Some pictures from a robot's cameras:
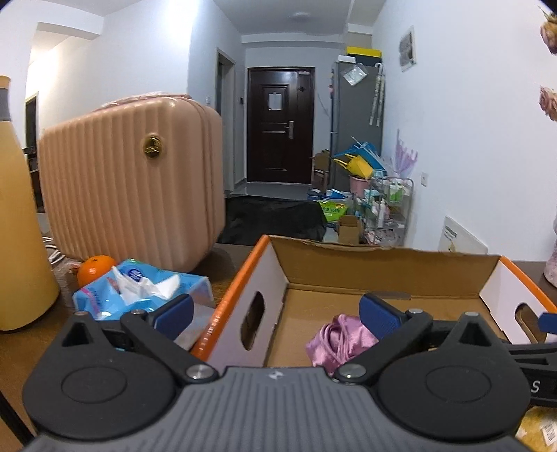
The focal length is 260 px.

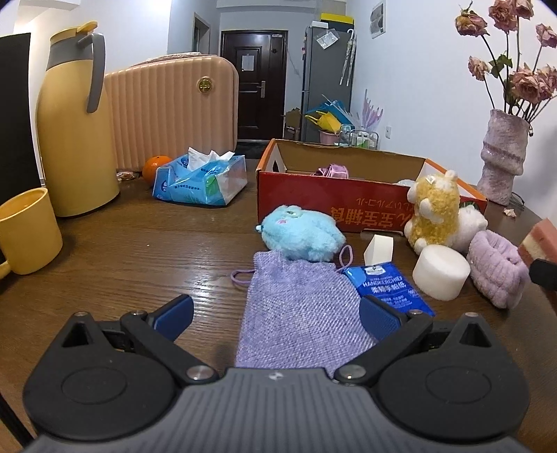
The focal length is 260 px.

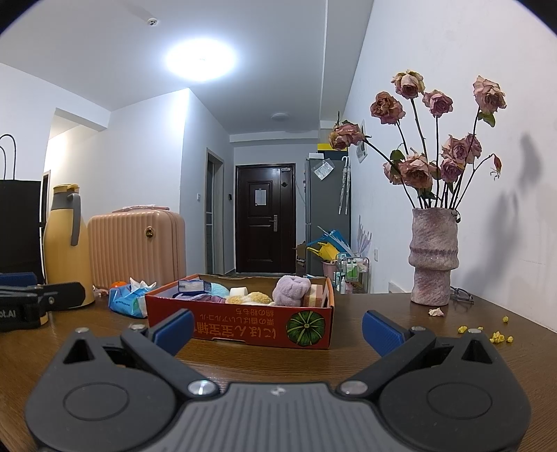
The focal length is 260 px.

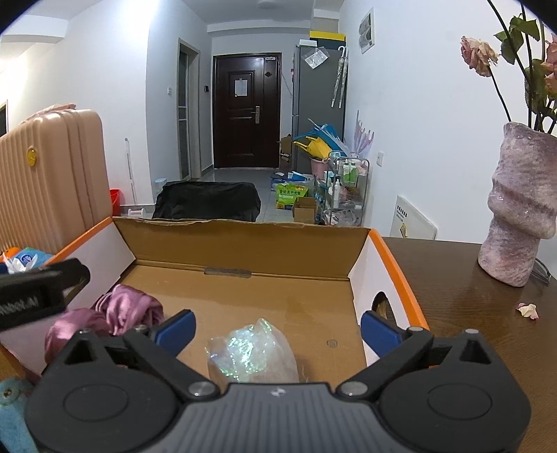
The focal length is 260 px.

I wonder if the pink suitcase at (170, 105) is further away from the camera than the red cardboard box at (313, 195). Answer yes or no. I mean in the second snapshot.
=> yes
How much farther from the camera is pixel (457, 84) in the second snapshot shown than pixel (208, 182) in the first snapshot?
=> 51.7 cm
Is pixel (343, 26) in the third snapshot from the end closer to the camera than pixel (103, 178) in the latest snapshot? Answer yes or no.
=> no
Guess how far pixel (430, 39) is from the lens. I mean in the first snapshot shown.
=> 112.2 cm
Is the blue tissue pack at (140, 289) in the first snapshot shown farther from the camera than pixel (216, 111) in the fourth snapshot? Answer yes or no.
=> no
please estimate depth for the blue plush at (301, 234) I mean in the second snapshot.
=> 24.8 cm
